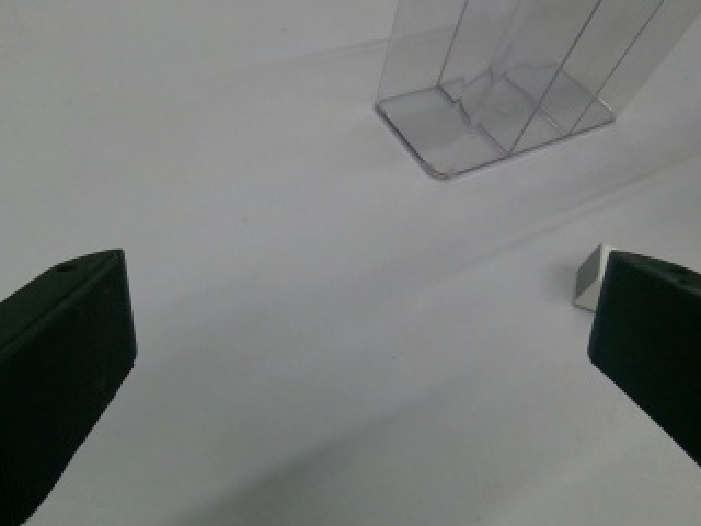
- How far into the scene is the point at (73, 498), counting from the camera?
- Seen from the camera, the point at (73, 498) lies at a depth of 5.0 in.
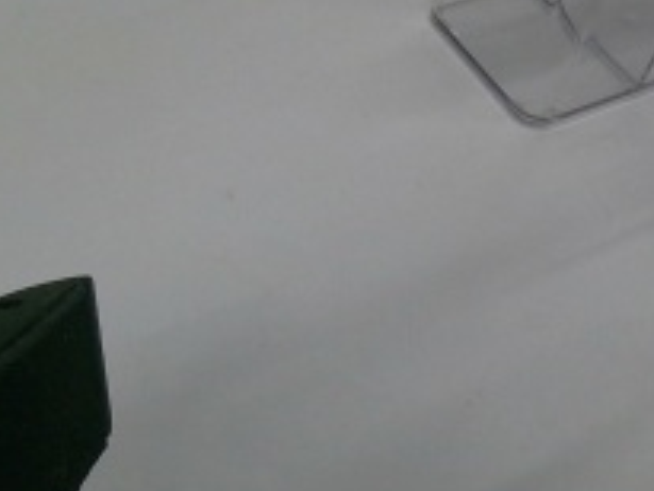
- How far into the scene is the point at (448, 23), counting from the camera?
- Seen from the camera, the point at (448, 23) lies at a depth of 8.8 in.
